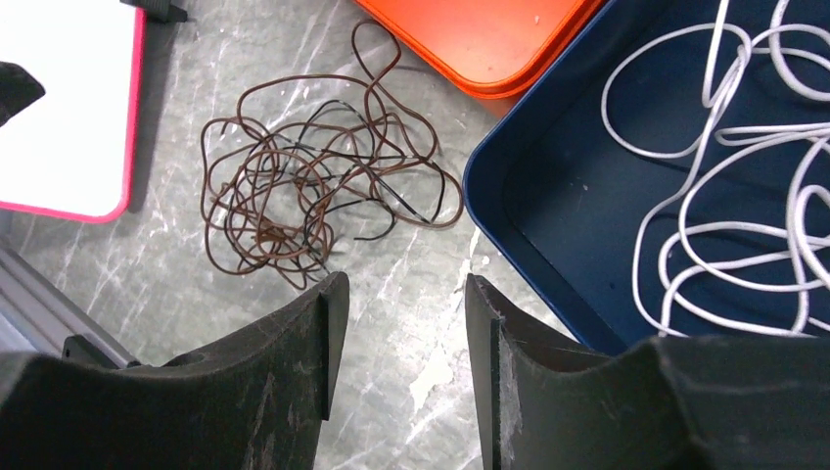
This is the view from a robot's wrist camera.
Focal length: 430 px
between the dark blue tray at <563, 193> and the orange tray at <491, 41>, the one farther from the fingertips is the orange tray.
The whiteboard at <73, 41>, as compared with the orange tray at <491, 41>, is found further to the left in the image.
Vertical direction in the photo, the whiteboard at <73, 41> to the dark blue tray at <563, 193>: down.
